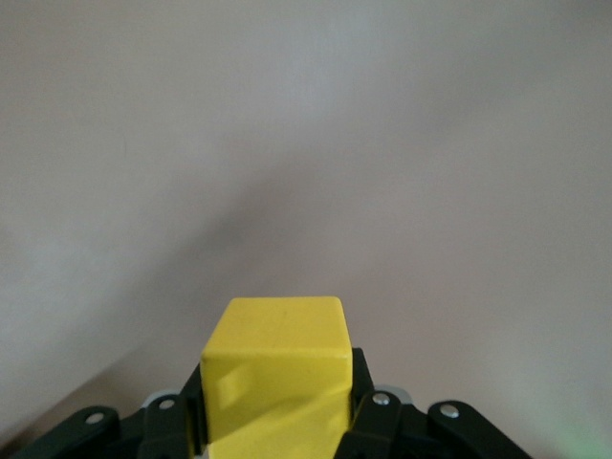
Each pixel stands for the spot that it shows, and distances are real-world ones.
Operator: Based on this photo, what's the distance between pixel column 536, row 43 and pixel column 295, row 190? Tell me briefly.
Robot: About 309 millimetres apart.
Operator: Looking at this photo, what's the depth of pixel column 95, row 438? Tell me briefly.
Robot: Close to 98 millimetres.
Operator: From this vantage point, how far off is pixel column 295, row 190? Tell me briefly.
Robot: Its depth is about 425 millimetres.
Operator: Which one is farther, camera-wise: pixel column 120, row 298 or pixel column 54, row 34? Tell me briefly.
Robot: Pixel column 120, row 298 is the more distant one.
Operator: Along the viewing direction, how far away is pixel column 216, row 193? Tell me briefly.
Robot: Approximately 421 millimetres.
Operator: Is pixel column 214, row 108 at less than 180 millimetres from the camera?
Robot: no
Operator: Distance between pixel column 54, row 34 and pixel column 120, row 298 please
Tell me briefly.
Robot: Around 292 millimetres, point to point.
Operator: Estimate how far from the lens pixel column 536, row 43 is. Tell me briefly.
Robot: About 399 millimetres from the camera.
